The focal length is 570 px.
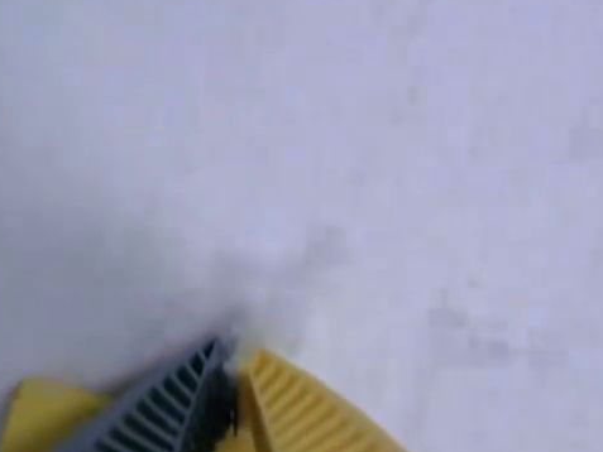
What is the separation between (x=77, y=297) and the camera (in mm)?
118

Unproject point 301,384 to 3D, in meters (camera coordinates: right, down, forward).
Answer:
(0.000, 0.031, 0.112)

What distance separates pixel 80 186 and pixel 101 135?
0.037ft

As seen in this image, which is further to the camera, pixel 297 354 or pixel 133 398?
pixel 297 354

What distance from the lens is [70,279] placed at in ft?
0.385

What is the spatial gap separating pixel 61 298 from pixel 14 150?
3.2cm

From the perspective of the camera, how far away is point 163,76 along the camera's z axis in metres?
0.114

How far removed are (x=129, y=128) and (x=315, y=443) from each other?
0.228 feet

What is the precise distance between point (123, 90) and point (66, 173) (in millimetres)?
20

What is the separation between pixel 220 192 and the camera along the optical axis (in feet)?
0.397

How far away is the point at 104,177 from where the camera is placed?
4.51 inches

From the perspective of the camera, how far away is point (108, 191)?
115mm

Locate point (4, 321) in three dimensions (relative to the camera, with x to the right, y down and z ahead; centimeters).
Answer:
(-6.2, 2.0, 11.6)

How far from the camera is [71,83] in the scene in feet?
0.360

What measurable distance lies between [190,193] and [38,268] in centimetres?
3.5

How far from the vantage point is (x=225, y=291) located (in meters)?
0.126

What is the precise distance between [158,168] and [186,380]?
43 mm

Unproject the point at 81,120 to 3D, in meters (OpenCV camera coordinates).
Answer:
(-0.043, -0.021, 0.111)

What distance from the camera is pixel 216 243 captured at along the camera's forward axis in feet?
0.404
